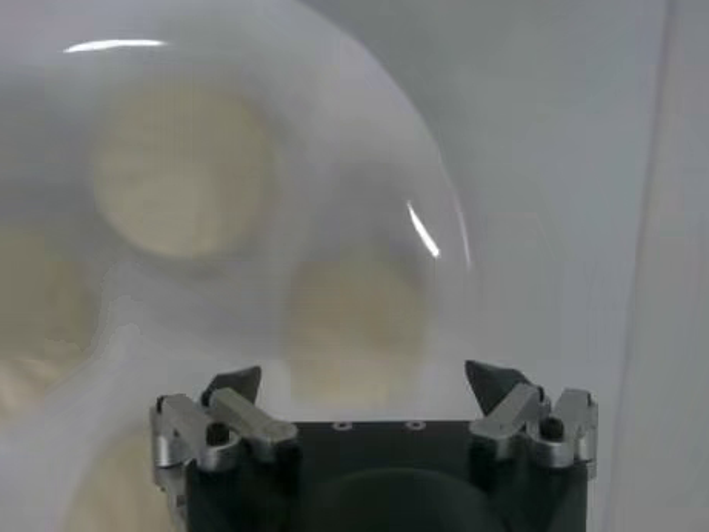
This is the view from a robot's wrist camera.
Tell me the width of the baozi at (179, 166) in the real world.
Roughly 82 mm
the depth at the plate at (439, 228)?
Roughly 282 mm
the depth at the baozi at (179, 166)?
Roughly 238 mm
